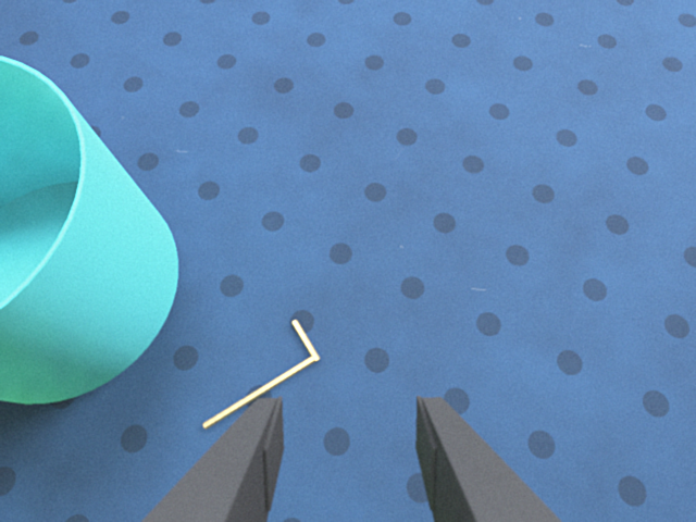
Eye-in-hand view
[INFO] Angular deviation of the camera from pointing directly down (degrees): 22
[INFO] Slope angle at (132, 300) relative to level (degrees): 90
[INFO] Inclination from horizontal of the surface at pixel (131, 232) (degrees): 90
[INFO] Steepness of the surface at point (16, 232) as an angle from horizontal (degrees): 0
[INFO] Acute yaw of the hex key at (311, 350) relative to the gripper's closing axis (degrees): 32
